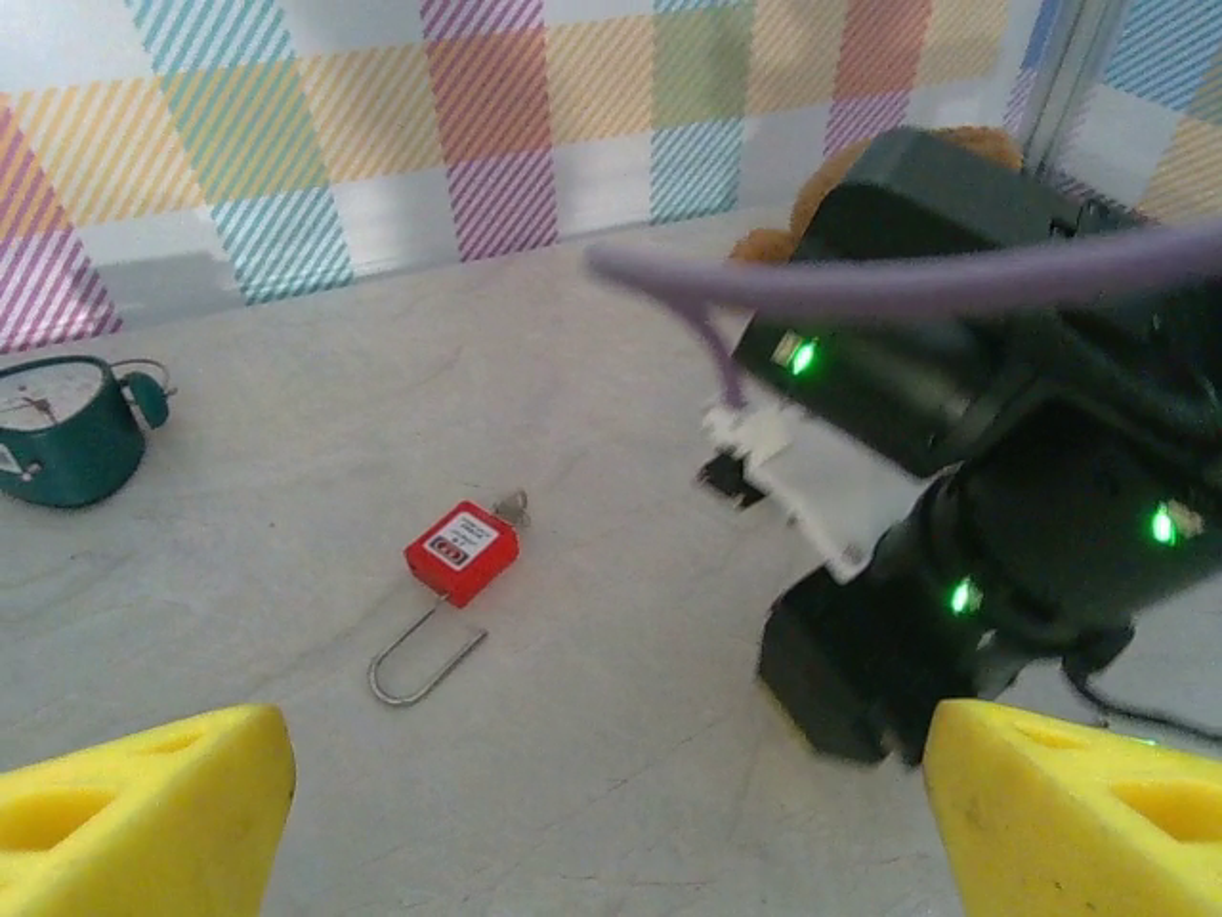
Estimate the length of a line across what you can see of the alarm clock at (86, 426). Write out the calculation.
Physical span ≈ 9.2 cm
Edge pixels: (86, 356), (86, 505)
Apparent span = 505 − 356 = 149 px
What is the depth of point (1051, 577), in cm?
18.3
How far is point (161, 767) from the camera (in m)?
0.07
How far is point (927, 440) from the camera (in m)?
0.17
